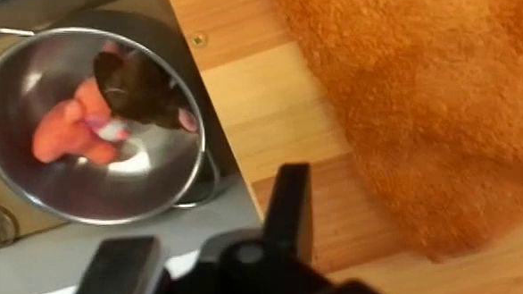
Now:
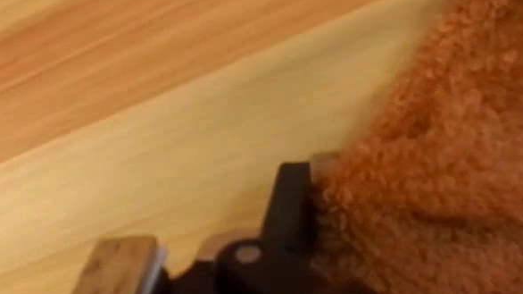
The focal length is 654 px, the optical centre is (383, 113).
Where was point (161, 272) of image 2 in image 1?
on the gripper
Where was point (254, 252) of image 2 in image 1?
on the gripper
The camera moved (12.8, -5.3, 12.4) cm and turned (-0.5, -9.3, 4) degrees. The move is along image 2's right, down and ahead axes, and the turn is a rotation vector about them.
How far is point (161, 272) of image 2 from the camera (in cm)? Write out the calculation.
Same point in image 1: it moves with the camera, so can't triangulate
Depth ≈ 10.9 cm
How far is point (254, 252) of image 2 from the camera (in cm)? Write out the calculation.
Same point in image 1: it moves with the camera, so can't triangulate
Depth ≈ 11.3 cm
